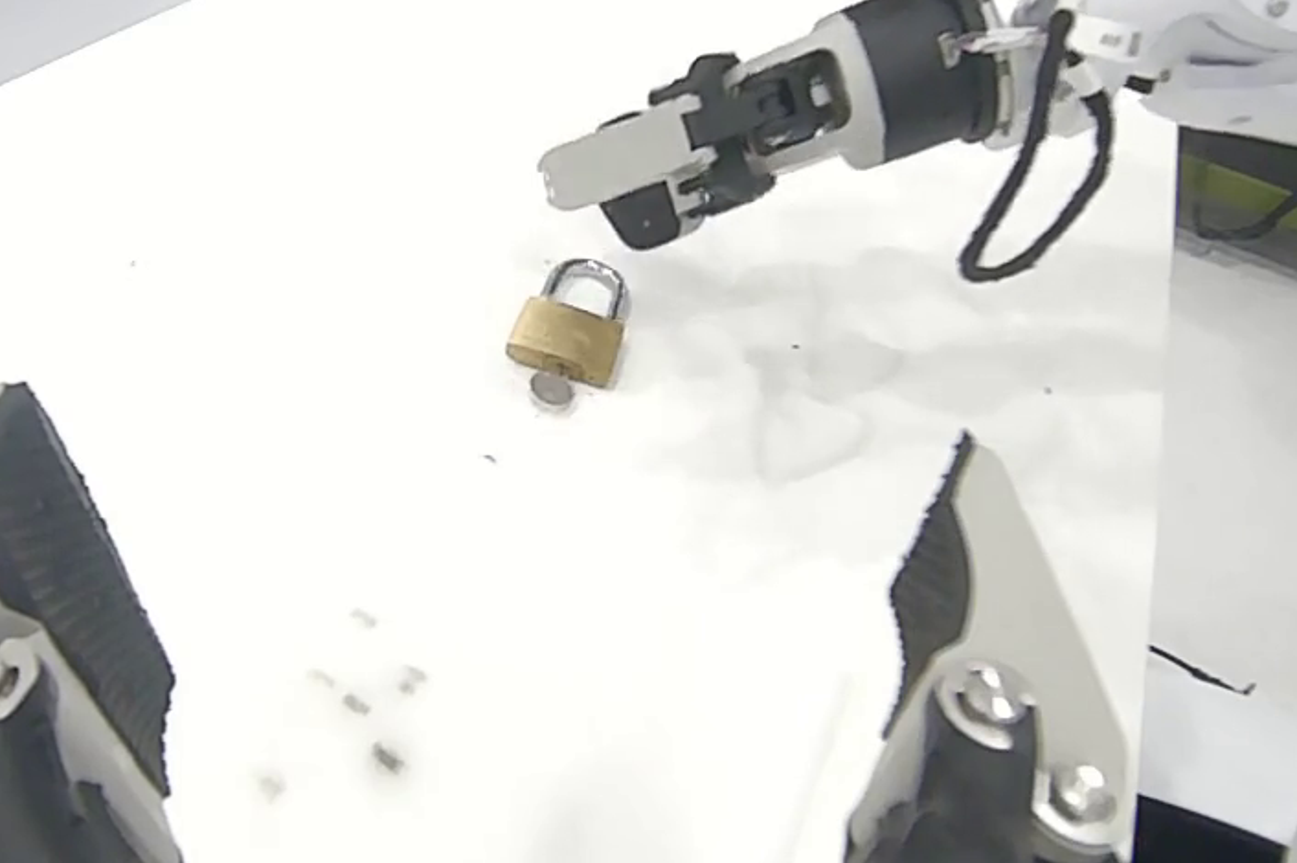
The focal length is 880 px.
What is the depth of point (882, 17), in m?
0.283
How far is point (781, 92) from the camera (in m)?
0.285
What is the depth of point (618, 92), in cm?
53.2
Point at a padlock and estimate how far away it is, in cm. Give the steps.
Location: (568, 325)
Opposite edges: (528, 300), (623, 340)
Apparent span = √((623 − 528)² + (340 − 300)²) = 103 px
Actual span ≈ 4.2 cm
Depth = focal length × actual span / apparent span = 880 × 4.2 / 103 = 35.9 cm
